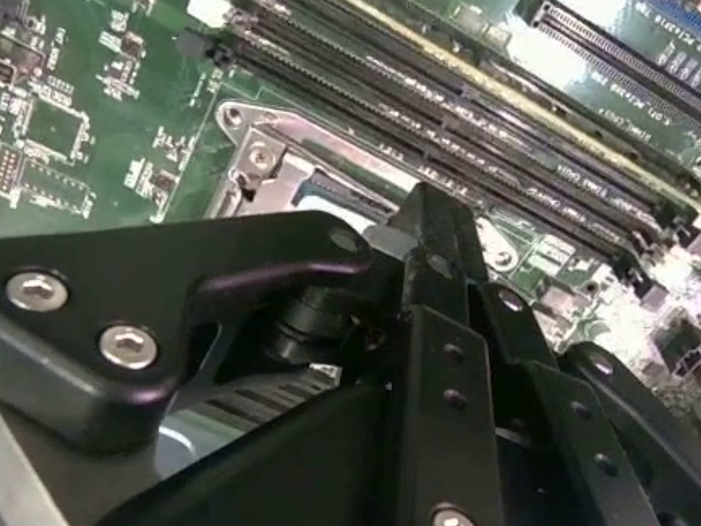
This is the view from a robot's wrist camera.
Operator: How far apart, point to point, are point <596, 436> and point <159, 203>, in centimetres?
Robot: 15.7 cm
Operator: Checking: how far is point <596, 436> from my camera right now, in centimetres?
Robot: 8.7 cm
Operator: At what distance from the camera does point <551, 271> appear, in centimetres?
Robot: 20.8 cm
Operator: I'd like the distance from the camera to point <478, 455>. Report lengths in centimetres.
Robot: 7.4 cm
